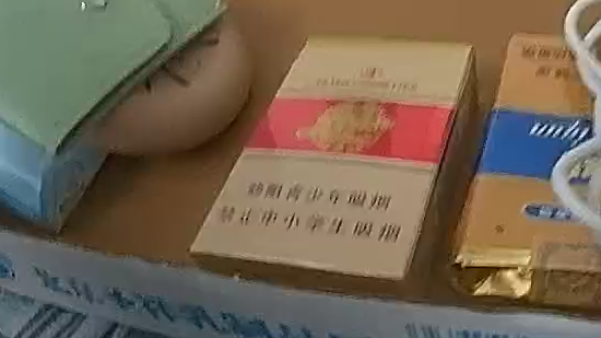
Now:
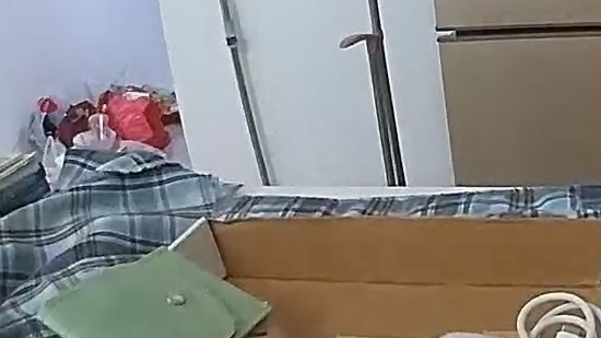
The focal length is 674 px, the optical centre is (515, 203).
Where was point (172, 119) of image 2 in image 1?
out of view
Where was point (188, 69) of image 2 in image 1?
out of view
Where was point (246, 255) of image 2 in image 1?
out of view
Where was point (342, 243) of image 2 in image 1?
out of view
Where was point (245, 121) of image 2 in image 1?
out of view
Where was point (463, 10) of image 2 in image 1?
out of view
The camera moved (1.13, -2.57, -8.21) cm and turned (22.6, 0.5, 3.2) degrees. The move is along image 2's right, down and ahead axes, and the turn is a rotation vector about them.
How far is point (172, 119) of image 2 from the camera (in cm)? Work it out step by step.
Same point in image 1: out of view, so can't triangulate
Depth by eye ≈ 305.8 cm
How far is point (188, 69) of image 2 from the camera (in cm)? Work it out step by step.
Same point in image 1: out of view, so can't triangulate
Depth by eye ≈ 171.4 cm
